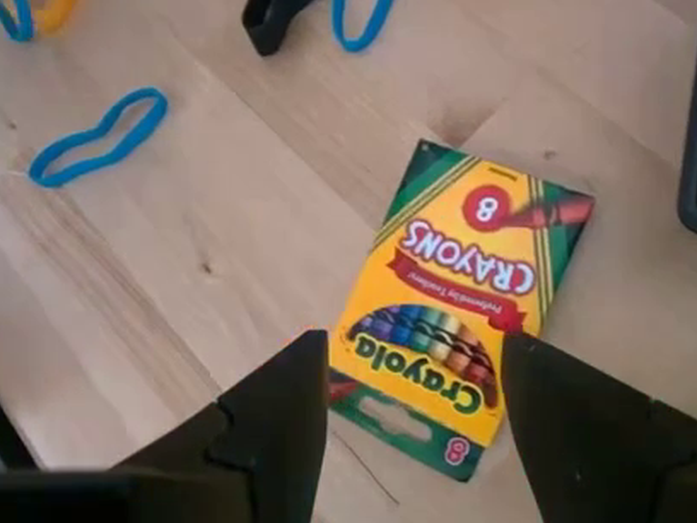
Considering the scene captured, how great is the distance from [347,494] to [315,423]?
0.142m

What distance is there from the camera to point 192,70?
269 mm

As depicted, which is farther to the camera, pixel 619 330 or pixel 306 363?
pixel 619 330

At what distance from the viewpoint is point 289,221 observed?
0.793ft

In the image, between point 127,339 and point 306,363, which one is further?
point 127,339

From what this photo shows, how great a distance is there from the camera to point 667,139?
0.659 ft

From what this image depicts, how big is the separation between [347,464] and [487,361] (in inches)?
2.76

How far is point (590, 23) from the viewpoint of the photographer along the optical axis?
21.6 cm

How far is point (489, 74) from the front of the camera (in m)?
0.225

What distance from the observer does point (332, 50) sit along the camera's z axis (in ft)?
0.815

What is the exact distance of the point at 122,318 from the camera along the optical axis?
0.854ft

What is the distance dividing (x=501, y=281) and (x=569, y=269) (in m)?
0.028

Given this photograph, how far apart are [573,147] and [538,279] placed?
56mm

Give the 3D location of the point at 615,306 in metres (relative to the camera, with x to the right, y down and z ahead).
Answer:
(0.098, 0.016, 0.198)

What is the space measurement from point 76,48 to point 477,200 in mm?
228

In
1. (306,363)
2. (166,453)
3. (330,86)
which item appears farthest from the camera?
(330,86)

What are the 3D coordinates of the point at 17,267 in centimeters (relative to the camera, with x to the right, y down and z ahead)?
(-16.6, 0.3, 28.4)

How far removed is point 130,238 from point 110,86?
81 mm

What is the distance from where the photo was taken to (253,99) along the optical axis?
10.11 inches

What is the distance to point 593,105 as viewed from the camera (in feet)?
0.691

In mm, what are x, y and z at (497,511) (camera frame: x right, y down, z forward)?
(55, 91, 199)

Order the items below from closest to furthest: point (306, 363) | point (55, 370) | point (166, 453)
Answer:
point (166, 453), point (306, 363), point (55, 370)

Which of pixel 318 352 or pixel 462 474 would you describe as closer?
pixel 318 352
